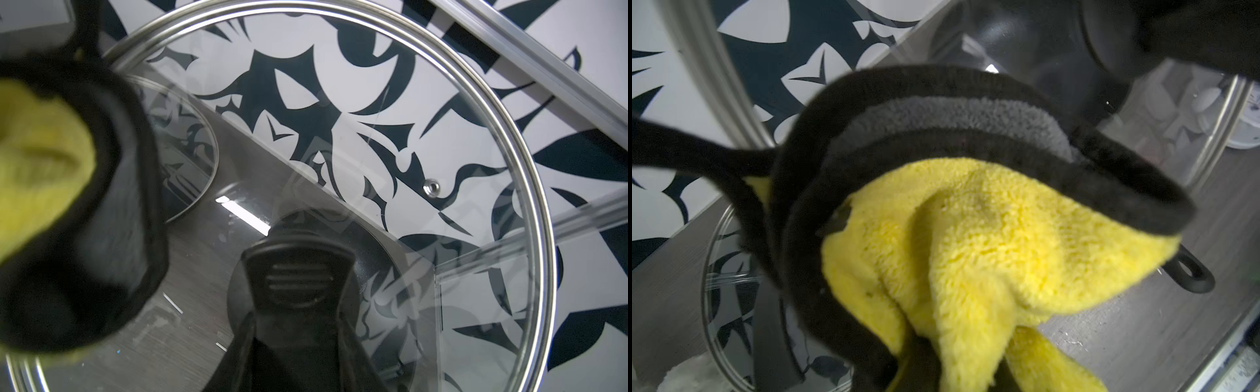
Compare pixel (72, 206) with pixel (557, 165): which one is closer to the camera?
pixel (72, 206)
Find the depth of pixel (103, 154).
80 mm
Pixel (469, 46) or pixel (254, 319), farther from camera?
pixel (469, 46)
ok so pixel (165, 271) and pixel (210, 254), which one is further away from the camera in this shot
pixel (210, 254)
